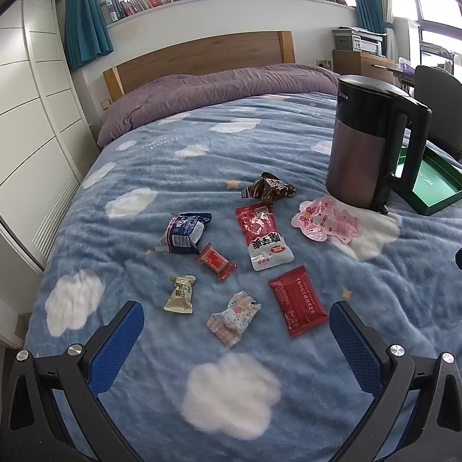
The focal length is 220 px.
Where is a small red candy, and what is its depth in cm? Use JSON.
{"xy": [216, 261], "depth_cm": 32.8}
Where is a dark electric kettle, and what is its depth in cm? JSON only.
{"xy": [372, 141], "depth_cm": 27.0}
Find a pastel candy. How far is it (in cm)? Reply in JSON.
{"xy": [232, 318], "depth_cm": 26.4}
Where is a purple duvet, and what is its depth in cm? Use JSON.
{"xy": [219, 89], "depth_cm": 101.3}
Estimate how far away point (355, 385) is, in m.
0.187
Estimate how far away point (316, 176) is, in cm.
44.9
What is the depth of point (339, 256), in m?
0.305
